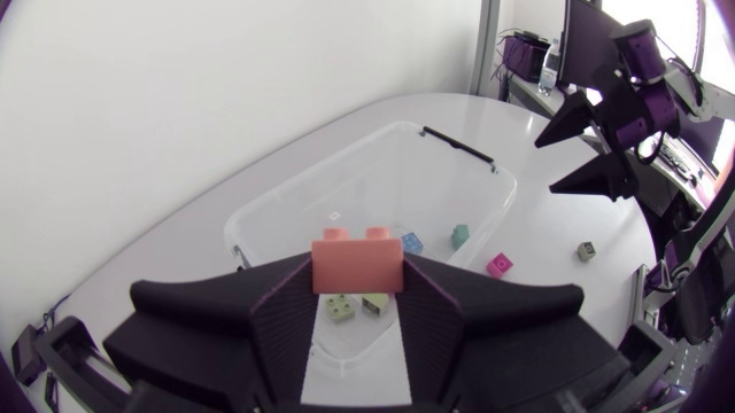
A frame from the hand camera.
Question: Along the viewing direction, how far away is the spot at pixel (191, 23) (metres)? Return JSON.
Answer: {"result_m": 0.338}

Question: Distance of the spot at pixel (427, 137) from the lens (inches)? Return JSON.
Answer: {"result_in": 13.3}

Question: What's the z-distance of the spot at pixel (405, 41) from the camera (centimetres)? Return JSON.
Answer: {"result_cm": 79.6}

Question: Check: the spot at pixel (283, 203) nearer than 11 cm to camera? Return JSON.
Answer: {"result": false}

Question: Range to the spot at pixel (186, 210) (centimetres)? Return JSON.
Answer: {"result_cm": 48.8}

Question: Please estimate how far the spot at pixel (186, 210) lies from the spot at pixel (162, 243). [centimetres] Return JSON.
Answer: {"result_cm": 9.8}

